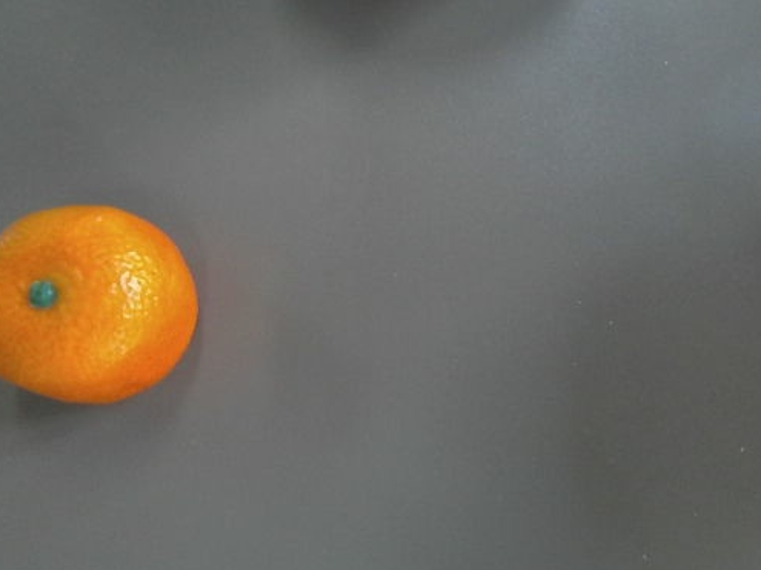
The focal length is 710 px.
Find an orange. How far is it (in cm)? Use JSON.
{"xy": [86, 289], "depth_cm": 23.3}
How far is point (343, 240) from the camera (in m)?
0.290
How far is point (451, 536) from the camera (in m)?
0.268
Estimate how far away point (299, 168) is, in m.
0.296
